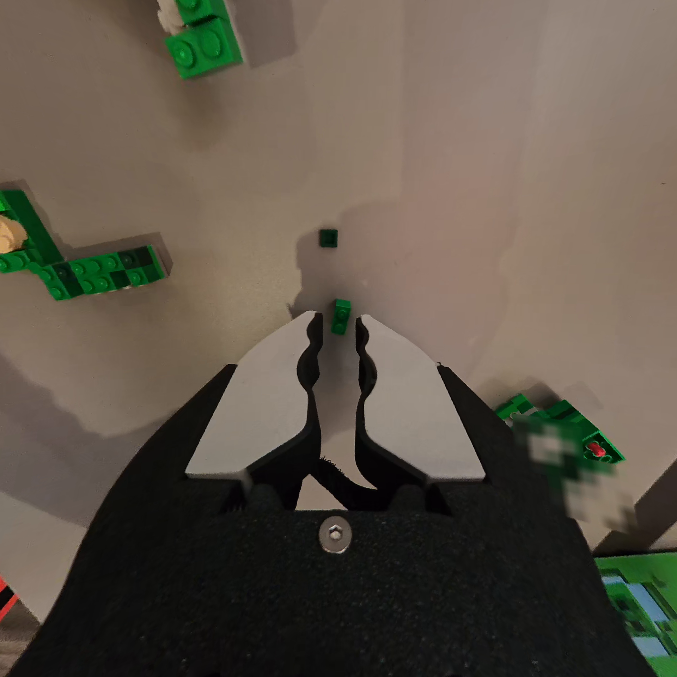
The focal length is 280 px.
From where the picture was taken, the spot at (224, 201) is about 13.1 cm away.
Between the spot at (219, 554) and the spot at (102, 47), the greater distance from the camera belongs to the spot at (102, 47).
The depth of the spot at (623, 272) is 14.6 cm.
Looking through the camera, the spot at (440, 115) is about 11.7 cm away.
